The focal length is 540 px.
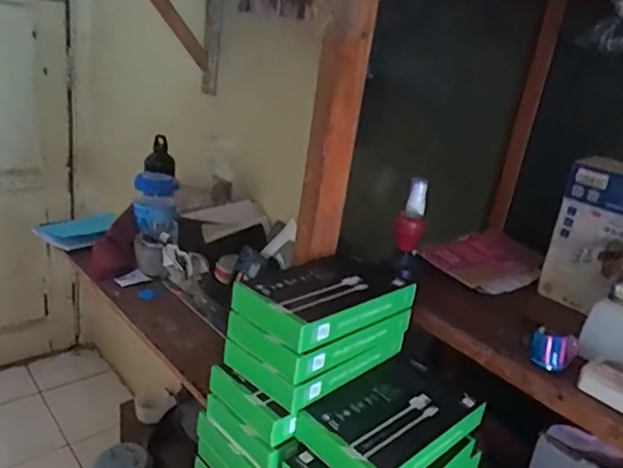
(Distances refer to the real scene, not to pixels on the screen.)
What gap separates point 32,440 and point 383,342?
1474 millimetres

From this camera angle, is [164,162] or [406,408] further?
[164,162]

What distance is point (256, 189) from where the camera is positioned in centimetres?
122.3

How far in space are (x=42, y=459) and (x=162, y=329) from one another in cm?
93.9

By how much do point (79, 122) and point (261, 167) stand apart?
136.3 centimetres

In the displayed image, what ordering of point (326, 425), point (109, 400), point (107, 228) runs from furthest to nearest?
point (109, 400) → point (107, 228) → point (326, 425)

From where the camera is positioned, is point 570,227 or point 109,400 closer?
point 570,227

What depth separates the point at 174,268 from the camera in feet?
3.37

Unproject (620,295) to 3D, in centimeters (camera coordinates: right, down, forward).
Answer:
(26.9, 5.4, 46.7)

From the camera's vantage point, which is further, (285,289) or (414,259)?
(414,259)

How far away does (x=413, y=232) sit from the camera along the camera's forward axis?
0.57 meters

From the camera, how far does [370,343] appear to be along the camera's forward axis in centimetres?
49.2

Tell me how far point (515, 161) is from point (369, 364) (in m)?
0.39

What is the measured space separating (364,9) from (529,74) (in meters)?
0.33

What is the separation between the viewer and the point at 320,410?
0.44 meters

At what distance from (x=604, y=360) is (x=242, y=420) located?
1.005ft

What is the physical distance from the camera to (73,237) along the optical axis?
1079 mm

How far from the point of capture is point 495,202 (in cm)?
75.6

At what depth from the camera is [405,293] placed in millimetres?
517

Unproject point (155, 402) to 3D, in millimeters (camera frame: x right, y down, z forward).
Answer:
(-426, 459, 1462)

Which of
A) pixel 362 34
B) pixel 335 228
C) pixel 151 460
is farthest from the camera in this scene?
pixel 151 460

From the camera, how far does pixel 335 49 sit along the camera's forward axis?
482 mm

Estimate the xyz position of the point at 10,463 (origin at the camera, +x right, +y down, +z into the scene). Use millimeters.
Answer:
(-846, 645, 1510)
